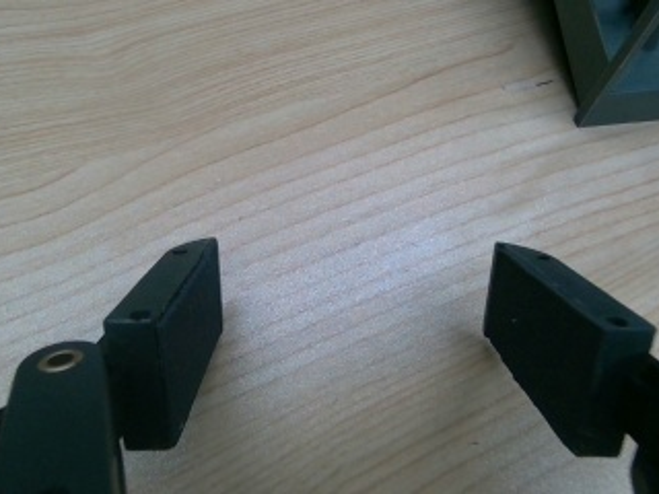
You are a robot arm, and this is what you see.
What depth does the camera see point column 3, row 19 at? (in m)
0.158 meters
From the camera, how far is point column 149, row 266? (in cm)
11.5 centimeters
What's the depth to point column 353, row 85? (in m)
0.153 meters
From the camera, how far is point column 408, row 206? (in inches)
5.1 inches
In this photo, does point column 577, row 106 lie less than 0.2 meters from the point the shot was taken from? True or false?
true
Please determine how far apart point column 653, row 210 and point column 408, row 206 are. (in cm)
7.3 centimeters
